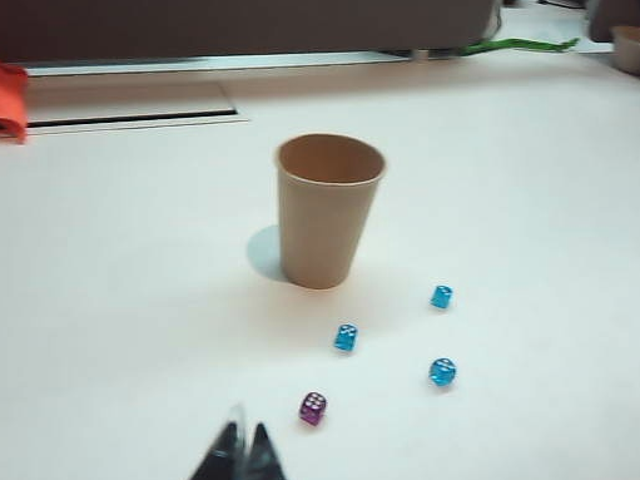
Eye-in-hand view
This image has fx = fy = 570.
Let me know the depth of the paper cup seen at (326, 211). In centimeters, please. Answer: 36.2 centimeters.
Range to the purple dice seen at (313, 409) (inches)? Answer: About 12.3 inches.
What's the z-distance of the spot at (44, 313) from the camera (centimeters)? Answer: I'd say 35.9 centimeters.
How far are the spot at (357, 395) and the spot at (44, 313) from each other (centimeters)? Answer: Looks like 20.3 centimeters.
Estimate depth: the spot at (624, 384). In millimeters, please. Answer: 373 millimeters, roughly.
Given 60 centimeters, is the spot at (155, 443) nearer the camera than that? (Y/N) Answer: Y
